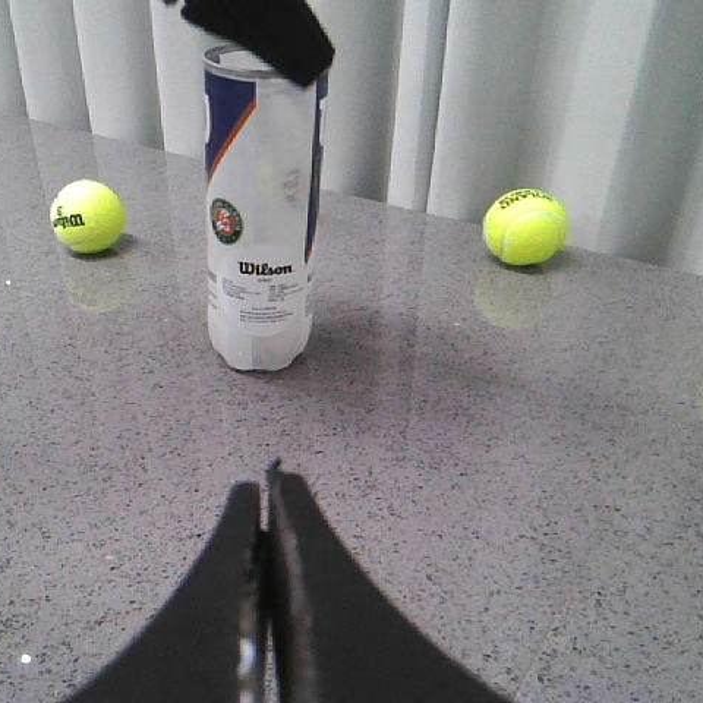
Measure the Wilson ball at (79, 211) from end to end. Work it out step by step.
Real span ≈ 6.7 cm
Opposite edges: (57, 196), (119, 238)
Apparent span = √((119 − 57)² + (238 − 196)²) = 75 px
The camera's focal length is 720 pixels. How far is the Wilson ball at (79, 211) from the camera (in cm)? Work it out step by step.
Depth = focal length × real span / apparent span = 720 × 6.7 / 75 = 64.3 cm
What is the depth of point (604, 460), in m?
0.426
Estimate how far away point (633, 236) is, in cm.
66.4
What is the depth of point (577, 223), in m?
0.675
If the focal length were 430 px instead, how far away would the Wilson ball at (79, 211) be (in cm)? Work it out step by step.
Depth = focal length × real span / apparent span = 430 × 6.7 / 75 = 38.4 cm
